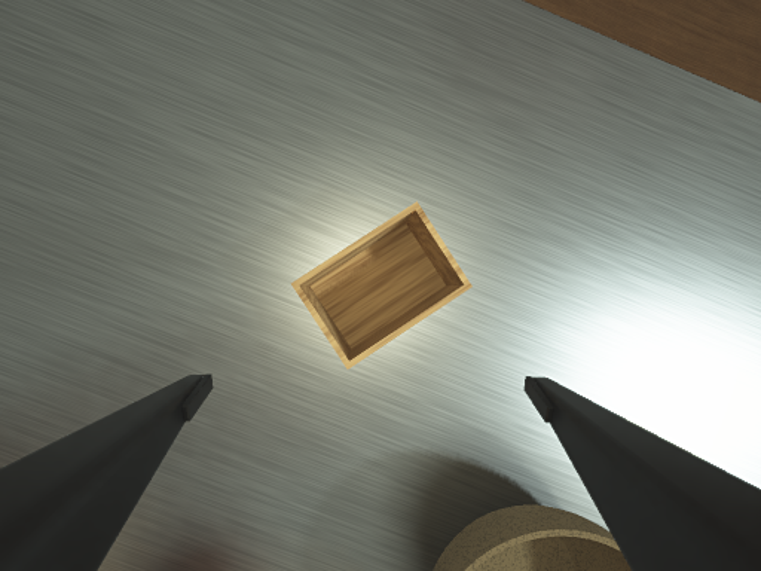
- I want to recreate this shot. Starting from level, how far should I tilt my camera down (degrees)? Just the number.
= 87
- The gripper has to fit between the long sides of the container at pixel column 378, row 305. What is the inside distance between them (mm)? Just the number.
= 45
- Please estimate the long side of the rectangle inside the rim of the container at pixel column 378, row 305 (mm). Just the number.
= 68
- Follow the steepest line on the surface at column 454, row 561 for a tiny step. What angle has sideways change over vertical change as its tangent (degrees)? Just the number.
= 6
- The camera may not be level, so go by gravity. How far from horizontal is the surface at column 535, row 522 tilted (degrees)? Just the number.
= 87
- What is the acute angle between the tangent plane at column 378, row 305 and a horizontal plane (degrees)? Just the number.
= 0
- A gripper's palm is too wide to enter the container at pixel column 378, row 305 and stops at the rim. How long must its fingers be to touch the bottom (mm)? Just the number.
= 47
